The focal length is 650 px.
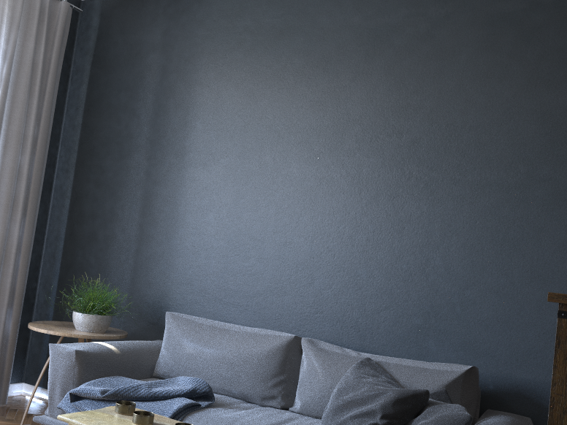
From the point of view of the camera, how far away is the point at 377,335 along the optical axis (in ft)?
11.4

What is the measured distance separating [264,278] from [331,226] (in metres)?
0.52

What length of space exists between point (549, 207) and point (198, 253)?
6.72ft

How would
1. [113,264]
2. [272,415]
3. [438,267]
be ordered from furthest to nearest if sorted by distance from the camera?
[113,264] → [438,267] → [272,415]

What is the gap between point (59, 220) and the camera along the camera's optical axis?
466 cm

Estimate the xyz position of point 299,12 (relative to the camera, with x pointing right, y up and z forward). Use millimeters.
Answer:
(95, 1218, 3968)

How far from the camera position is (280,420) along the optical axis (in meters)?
3.04

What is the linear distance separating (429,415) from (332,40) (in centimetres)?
222

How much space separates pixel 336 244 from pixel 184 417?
1275 millimetres

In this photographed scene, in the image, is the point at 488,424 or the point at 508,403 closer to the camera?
the point at 488,424

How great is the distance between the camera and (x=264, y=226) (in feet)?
12.7

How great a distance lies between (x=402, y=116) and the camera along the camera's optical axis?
11.7 feet

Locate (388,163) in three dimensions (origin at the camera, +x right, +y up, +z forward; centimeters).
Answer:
(57, 27, 357)

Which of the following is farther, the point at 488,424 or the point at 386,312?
the point at 386,312

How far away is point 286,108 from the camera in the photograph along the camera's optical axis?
3.92m

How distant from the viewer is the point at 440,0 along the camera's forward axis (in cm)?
357

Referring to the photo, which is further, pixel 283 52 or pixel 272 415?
pixel 283 52

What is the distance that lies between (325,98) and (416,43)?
0.59 m

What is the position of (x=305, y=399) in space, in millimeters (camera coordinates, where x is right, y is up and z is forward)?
(109, -920, 3186)

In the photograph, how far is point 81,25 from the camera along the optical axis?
4831 mm

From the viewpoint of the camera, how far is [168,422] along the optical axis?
2225 millimetres

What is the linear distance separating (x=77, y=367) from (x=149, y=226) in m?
1.25

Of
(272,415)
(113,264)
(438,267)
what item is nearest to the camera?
(272,415)
